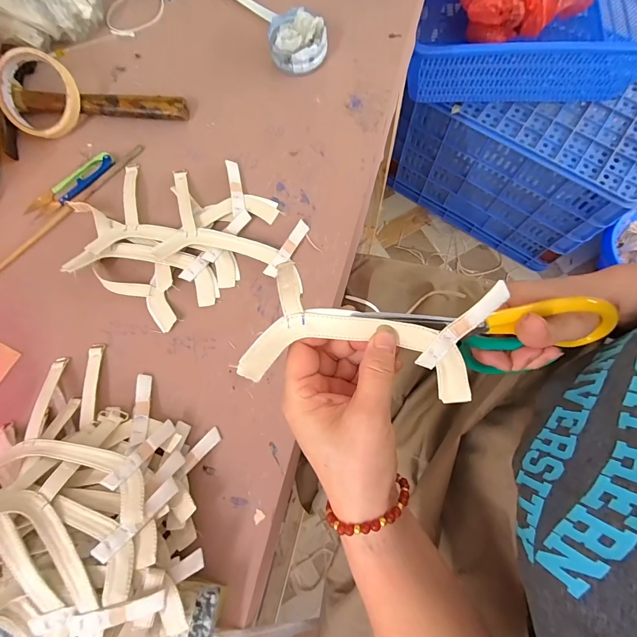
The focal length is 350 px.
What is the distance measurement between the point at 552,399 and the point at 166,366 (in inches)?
14.17

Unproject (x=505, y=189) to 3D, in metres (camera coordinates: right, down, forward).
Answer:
(0.476, -0.330, 0.900)

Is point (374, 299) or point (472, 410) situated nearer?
point (472, 410)

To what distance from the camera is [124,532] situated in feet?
0.929

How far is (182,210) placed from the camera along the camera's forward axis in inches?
15.62

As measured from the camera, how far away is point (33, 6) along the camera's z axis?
0.413m

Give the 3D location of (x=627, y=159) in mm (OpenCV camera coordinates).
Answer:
(660, -340, 752)

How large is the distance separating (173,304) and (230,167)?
172 mm

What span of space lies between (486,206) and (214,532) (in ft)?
3.308

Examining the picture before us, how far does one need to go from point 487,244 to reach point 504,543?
97.6 cm

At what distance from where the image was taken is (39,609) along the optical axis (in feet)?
0.859

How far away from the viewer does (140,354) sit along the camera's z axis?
0.374 metres

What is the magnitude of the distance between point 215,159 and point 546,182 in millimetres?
765

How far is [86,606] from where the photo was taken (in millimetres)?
263

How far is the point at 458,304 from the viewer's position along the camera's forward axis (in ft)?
1.412

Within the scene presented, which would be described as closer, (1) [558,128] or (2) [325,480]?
(2) [325,480]

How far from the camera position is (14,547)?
0.268 m

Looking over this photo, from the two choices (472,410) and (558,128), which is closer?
(472,410)

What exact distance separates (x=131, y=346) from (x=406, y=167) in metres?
0.949

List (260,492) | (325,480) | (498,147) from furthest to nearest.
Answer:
(498,147) > (260,492) > (325,480)

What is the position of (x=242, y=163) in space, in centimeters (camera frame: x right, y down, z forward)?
(-8.9, -18.4, 41.7)

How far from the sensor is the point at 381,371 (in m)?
0.215

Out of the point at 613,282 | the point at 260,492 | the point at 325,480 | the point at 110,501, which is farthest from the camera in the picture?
the point at 260,492
